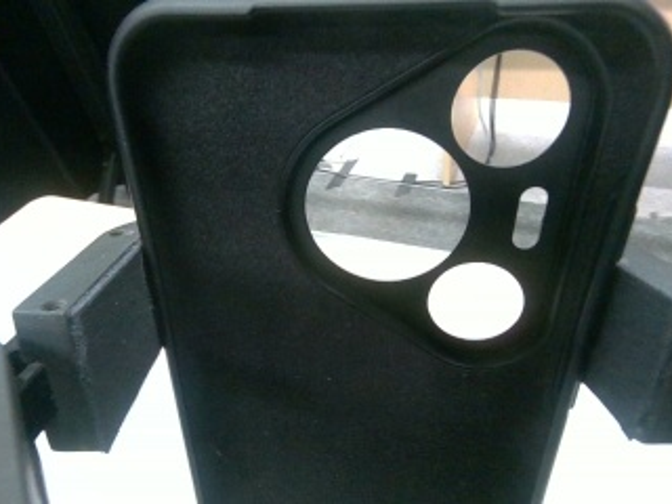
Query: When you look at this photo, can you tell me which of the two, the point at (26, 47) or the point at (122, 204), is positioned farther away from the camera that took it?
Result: point at (122, 204)
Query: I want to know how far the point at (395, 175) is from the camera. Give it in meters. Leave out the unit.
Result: 1.70
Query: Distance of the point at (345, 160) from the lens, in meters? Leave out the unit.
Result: 1.83
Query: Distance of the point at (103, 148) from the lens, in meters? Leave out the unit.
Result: 1.44
